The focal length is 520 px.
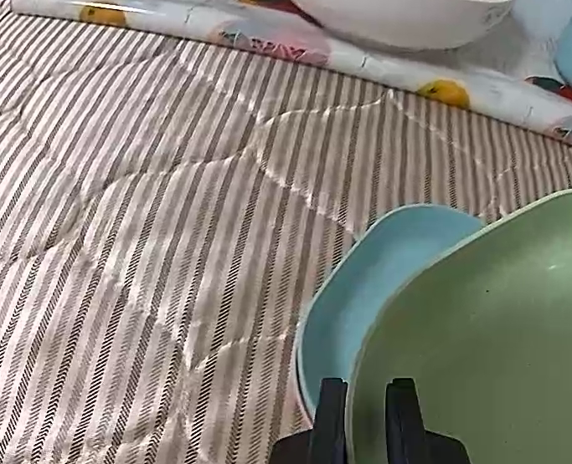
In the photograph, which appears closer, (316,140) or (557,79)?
(316,140)

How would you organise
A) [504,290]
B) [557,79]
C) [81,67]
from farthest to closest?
[557,79]
[81,67]
[504,290]

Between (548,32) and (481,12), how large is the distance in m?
0.235

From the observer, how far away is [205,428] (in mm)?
197

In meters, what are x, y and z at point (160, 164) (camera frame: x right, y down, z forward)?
(-0.069, -0.037, 0.273)

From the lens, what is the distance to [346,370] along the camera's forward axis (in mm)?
208

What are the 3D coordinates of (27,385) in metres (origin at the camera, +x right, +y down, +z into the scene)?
(-0.113, 0.063, 0.194)

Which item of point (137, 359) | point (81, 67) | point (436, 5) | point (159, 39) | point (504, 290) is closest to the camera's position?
point (504, 290)

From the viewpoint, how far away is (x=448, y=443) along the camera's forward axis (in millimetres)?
92

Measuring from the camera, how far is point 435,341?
140mm

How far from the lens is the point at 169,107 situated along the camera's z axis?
299 millimetres

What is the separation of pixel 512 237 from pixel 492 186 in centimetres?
17.8

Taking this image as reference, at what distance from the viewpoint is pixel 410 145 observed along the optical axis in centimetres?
31.2

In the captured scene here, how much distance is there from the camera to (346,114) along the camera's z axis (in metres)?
0.319

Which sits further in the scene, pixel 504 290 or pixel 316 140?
pixel 316 140

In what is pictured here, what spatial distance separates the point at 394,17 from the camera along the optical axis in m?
0.299

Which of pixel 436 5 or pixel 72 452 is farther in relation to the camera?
pixel 436 5

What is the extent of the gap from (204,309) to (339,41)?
209mm

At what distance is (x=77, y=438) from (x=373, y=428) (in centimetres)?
13.0

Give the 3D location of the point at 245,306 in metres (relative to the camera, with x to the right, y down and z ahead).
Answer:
(-0.019, 0.034, 0.232)

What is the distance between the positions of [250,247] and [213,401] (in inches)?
3.11

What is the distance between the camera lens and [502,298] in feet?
0.485

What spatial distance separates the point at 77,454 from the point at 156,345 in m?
0.059
